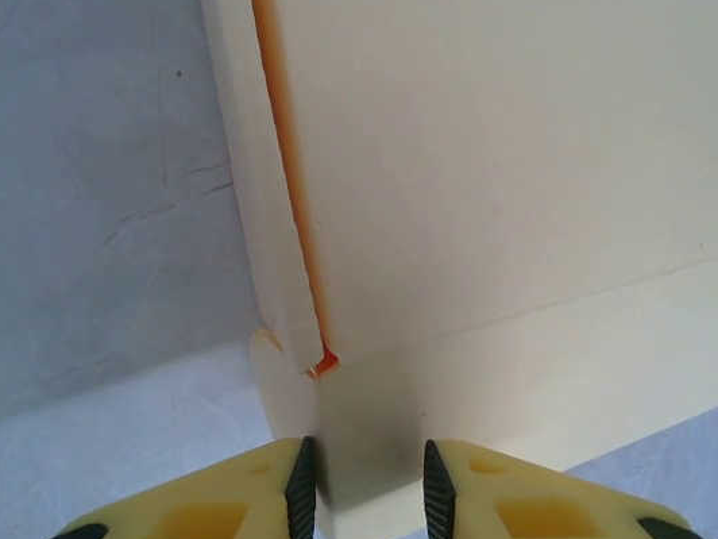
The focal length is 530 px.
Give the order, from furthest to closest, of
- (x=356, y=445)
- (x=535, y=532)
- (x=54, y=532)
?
(x=54, y=532) → (x=356, y=445) → (x=535, y=532)

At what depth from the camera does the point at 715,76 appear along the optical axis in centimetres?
10.7

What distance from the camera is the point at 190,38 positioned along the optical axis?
0.106 meters

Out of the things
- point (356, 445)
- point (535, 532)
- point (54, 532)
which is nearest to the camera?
point (535, 532)

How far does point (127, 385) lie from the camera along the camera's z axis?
112mm

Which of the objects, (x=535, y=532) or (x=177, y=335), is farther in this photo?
(x=177, y=335)

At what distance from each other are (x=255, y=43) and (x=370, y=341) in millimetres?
50

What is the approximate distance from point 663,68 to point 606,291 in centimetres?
4.5

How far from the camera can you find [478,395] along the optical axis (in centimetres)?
9.7

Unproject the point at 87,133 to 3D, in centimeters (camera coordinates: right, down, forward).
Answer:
(-5.3, -2.6, 10.3)

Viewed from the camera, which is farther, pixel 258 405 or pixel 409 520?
pixel 258 405

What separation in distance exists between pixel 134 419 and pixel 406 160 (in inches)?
3.16

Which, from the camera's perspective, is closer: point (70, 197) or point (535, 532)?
point (535, 532)

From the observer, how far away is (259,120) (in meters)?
0.081

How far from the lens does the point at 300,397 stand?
3.68 inches

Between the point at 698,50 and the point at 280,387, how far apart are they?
0.108 meters

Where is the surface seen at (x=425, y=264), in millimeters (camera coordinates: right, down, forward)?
(11, -1, 89)

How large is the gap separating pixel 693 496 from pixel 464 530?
16.5cm

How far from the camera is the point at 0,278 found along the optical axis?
0.333 ft

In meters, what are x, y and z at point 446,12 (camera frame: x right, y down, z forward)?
(0.014, -0.042, 0.085)

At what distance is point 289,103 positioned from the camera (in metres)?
0.079

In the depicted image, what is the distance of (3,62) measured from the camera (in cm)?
9.6
